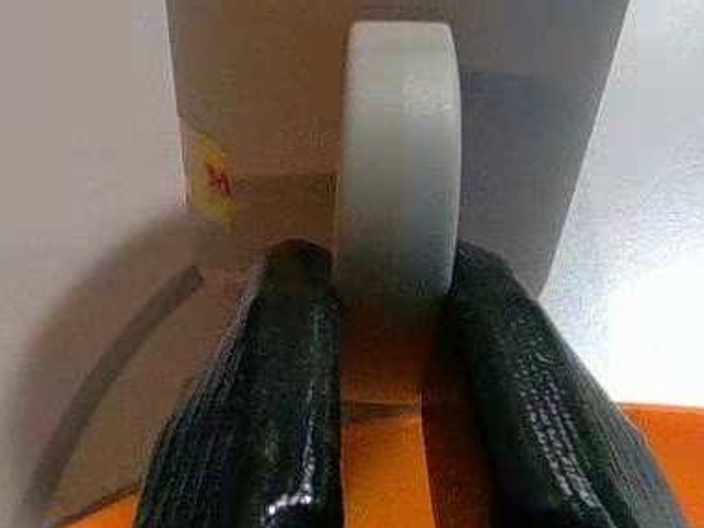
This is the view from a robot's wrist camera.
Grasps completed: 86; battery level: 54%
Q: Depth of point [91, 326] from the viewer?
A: About 6.8 in.
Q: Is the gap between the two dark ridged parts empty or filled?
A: Filled
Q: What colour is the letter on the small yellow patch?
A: Red
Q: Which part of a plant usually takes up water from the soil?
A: The roots
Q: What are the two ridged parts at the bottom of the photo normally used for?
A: They are used for gripping and holding objects.
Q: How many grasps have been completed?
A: 86 grasps have been completed.
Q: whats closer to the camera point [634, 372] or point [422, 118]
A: Point [422, 118].
